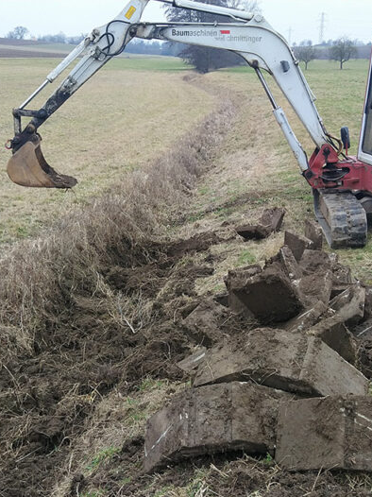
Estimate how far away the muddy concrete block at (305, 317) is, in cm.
518.8
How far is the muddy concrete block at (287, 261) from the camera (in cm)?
621.5
